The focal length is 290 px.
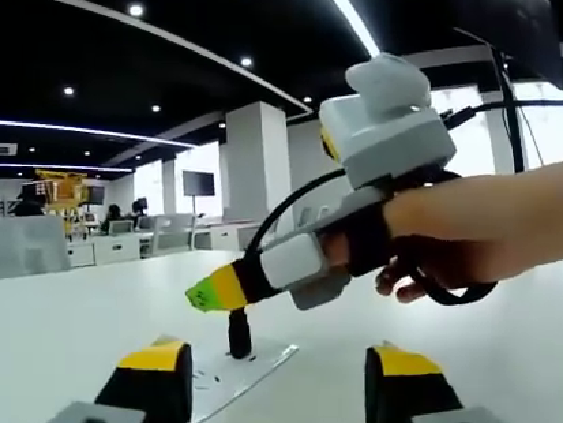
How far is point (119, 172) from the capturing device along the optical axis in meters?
5.866

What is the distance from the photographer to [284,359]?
0.193 meters

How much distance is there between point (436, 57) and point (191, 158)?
5.125 meters

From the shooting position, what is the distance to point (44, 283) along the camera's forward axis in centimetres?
41.2

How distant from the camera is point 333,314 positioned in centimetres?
28.3

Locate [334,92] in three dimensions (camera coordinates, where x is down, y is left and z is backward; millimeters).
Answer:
(-1998, -905, -4482)

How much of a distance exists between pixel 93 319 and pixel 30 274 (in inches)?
35.08

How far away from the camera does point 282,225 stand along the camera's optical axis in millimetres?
4301

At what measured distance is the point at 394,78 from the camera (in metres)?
0.140

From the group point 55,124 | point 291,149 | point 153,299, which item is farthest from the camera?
point 291,149

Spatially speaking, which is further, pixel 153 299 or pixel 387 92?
pixel 153 299

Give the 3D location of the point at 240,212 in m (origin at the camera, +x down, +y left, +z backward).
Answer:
(0.011, 0.619, -4.333)

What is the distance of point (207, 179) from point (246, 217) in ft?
2.647

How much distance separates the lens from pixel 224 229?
2.958m

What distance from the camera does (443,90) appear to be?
148.93 inches

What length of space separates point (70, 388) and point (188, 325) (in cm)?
14.9

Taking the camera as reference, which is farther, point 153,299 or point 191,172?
point 191,172

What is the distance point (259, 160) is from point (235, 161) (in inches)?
18.05

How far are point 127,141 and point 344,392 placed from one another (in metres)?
6.096

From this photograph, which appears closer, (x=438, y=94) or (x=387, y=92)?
(x=387, y=92)

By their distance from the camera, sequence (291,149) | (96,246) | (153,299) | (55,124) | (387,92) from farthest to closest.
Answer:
(291,149), (55,124), (96,246), (153,299), (387,92)

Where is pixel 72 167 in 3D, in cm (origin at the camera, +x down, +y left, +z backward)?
(-102.5, 486.6, -536.2)

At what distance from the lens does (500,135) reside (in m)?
3.349
